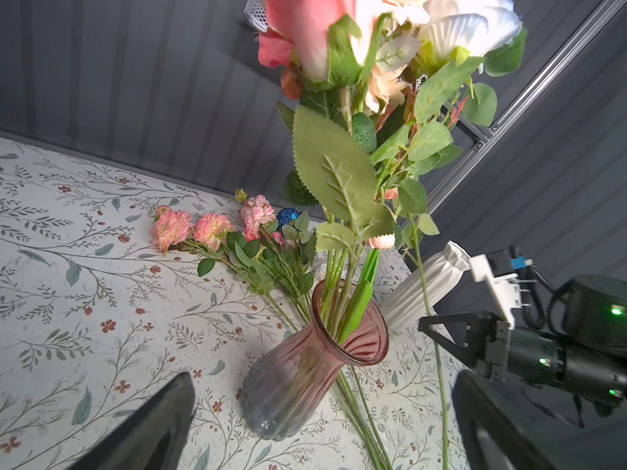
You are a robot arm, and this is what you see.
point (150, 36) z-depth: 46.7 cm
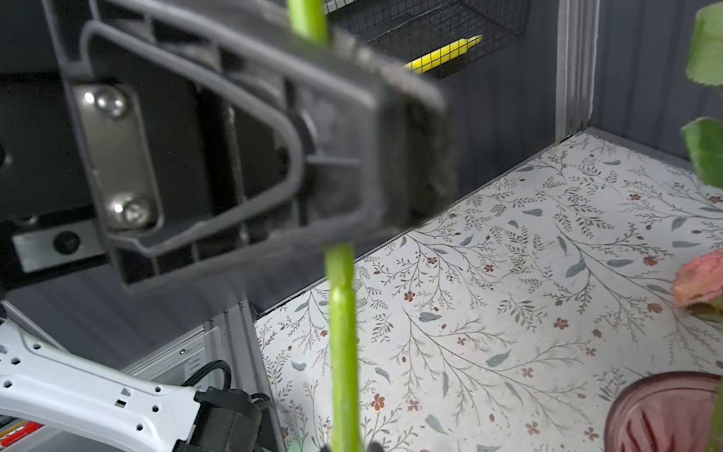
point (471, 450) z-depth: 41.4 cm
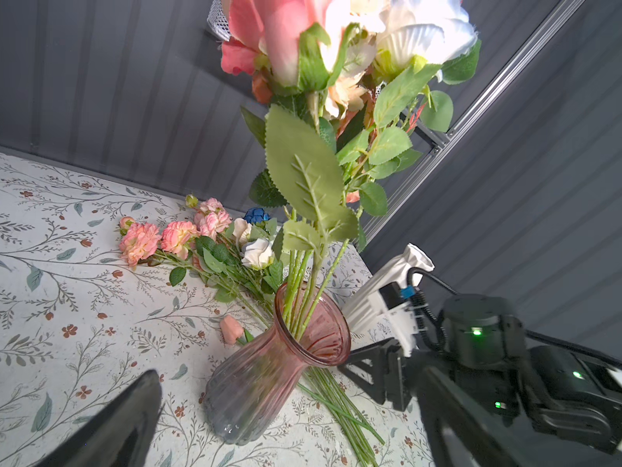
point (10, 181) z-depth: 39.6 cm
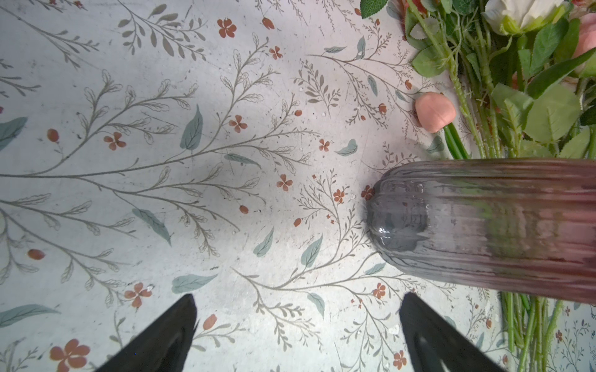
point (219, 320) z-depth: 16.4 cm
